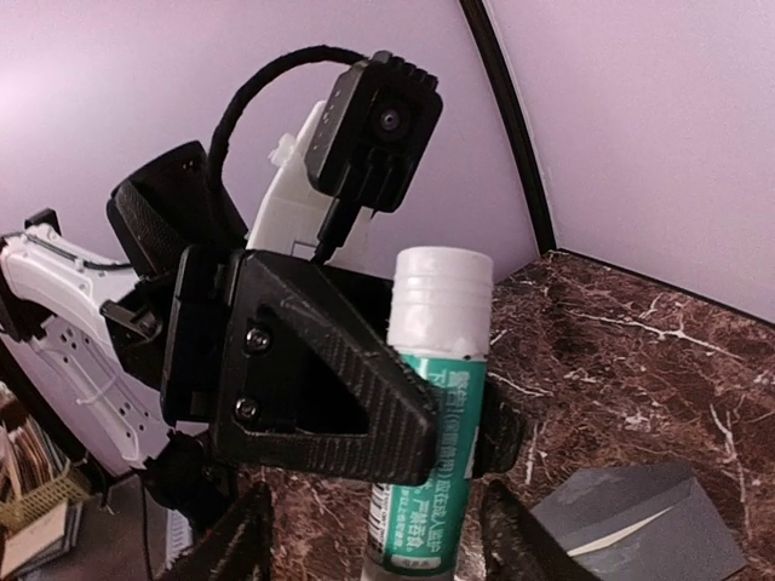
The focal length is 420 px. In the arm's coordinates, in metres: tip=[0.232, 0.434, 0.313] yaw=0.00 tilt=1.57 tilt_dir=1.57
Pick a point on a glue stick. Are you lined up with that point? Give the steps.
Glue stick: at (442, 285)
Going straight down, the gripper lands at: (377, 502)
Error right in the picture ≈ 0.030 m
Error up in the picture ≈ 0.017 m
Picture right, in the arm's axes = (cos(yaw), sin(yaw)) = (cos(0.00), sin(0.00)) = (1.000, 0.000)
Picture up, in the arm's axes = (-sin(yaw), cos(yaw)) = (0.000, 1.000)
Move = error right * picture right + error up * picture up = 0.030 * (1.000, 0.000) + 0.017 * (0.000, 1.000) = (0.030, 0.017) m
Target = tip + move = (0.232, 0.434) + (0.030, 0.017) = (0.262, 0.451) m
Distance to move = sqrt(0.030^2 + 0.017^2) = 0.034 m
Lined up (within 0.02 m)? 0.034 >= 0.02, so no
